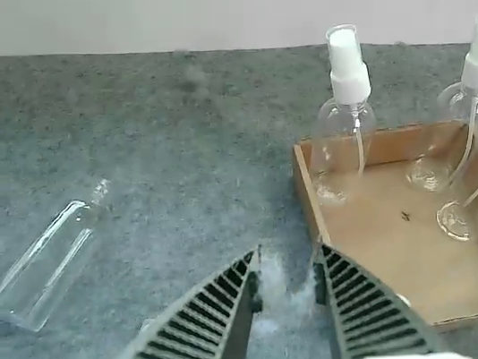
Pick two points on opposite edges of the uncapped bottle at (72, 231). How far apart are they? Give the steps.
Physical size ≈ 11.6 cm
Opposite edges: (9, 321), (108, 182)
Size in pixels = sqrt((108 - 9)^2 + (321 - 182)^2) = 171 px
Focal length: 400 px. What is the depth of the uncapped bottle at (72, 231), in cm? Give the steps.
Depth = focal length * physical size / size in pixels = 400 * 11.6 / 171 = 27.1 cm
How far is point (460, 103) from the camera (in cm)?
28.0
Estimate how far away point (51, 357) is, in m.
0.251
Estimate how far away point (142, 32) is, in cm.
40.8
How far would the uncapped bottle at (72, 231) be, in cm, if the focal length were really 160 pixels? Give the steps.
Depth = focal length * physical size / size in pixels = 160 * 11.6 / 171 = 10.9 cm
